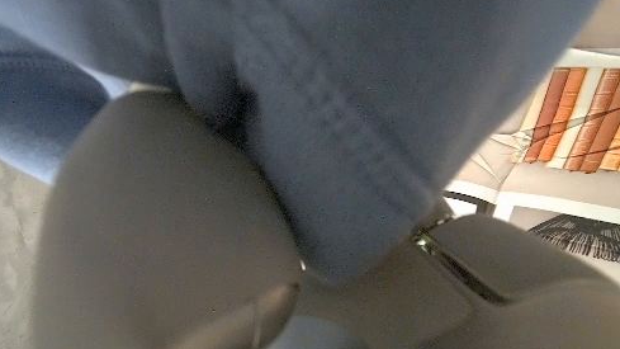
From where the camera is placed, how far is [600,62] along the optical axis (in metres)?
0.344

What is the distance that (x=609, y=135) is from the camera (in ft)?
1.171

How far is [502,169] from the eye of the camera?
39.7cm

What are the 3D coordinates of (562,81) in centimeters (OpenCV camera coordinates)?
(27.7, -9.3, 35.6)

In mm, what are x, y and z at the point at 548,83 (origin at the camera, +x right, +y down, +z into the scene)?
(265, -93, 359)

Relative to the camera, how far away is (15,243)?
27.67 inches

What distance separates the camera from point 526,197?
39.7 centimetres

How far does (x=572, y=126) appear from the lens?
1.194ft

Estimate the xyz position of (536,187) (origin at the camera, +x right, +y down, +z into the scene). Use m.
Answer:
(0.282, 0.017, 0.390)

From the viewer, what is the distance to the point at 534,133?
37.6 cm

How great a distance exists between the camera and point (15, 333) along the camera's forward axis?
2.389ft

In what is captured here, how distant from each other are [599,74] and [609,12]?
5.5 centimetres

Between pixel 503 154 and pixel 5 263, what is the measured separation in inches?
46.09

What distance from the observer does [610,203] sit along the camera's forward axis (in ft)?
1.221
